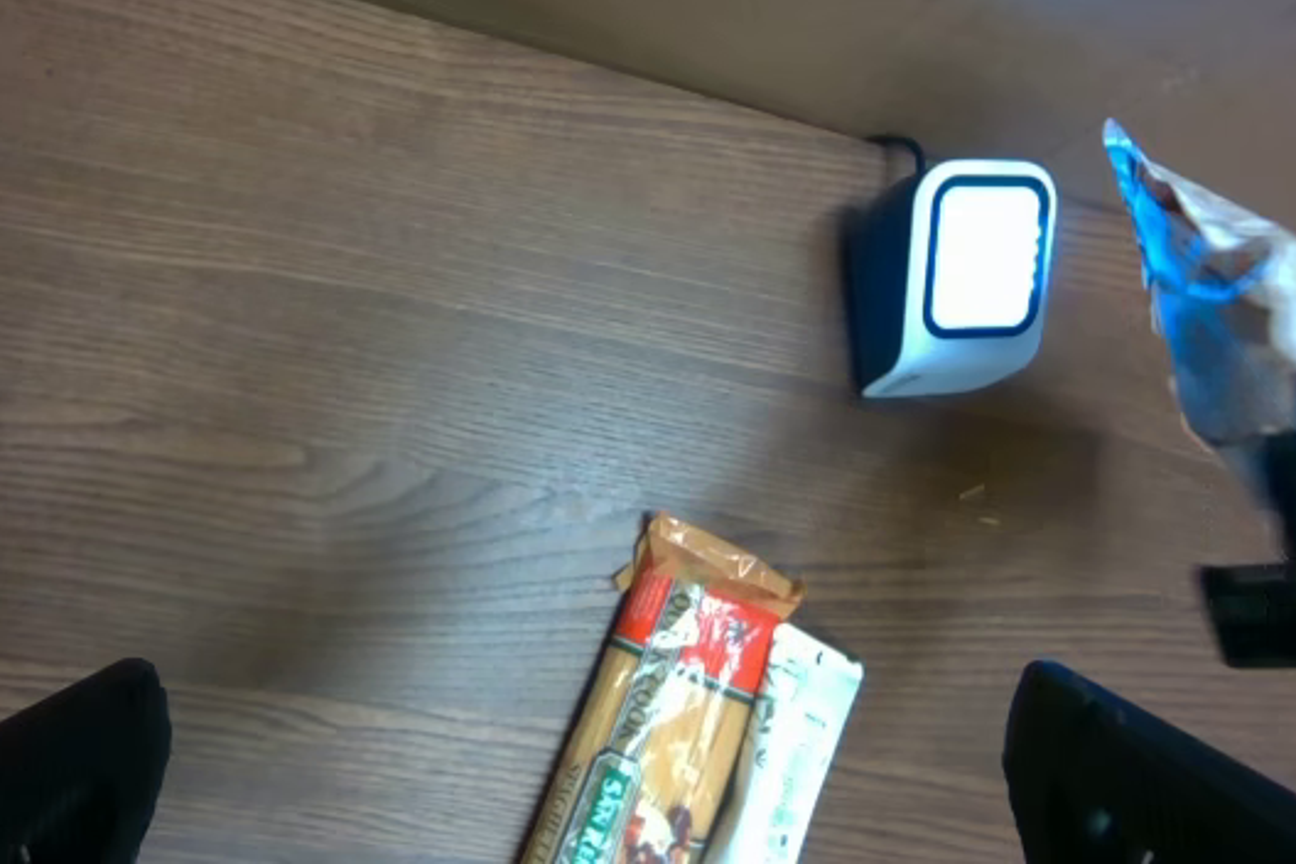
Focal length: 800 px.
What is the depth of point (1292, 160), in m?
0.464
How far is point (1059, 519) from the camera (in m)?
0.505
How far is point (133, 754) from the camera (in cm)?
8.9
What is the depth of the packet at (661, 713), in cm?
41.0
